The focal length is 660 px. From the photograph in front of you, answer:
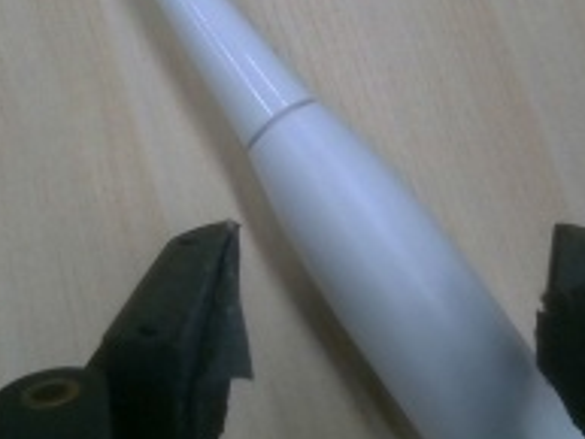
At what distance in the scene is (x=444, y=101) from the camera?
13.9 centimetres

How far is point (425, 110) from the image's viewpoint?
0.138m

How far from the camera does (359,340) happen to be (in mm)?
120

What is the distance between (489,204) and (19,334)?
95 millimetres

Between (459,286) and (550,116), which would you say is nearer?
(459,286)

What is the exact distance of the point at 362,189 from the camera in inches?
4.55

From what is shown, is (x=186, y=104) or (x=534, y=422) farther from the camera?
(x=186, y=104)

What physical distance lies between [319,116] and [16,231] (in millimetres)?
61

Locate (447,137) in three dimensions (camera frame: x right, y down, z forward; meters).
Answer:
(0.033, -0.017, 0.137)

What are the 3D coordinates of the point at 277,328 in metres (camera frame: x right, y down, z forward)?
(-0.003, 0.021, 0.127)

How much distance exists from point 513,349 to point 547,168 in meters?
0.052

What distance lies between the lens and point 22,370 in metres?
0.122

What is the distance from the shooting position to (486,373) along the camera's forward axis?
4.17 inches

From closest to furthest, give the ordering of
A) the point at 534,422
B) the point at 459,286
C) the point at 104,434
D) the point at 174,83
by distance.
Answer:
1. the point at 104,434
2. the point at 534,422
3. the point at 459,286
4. the point at 174,83

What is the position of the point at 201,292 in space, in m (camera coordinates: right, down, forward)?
(-0.011, 0.009, 0.079)

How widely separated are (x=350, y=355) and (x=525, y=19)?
0.083 m

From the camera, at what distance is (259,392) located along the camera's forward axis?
0.410 feet

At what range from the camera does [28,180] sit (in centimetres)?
12.9

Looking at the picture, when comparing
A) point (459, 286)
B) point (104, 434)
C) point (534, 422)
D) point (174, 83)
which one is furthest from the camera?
point (174, 83)

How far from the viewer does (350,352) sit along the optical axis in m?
0.128

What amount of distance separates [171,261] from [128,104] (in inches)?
2.22

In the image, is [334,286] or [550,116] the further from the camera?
[550,116]

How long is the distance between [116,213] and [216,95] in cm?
3.0
